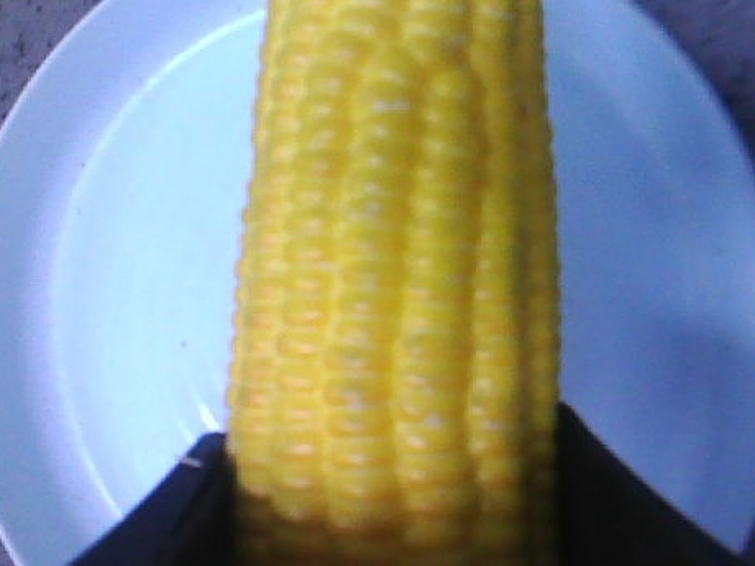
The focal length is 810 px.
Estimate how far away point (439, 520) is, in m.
0.087
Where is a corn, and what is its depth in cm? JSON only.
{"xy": [393, 397], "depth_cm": 9.1}
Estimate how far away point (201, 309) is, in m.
0.202
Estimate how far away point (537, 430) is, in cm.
9.7
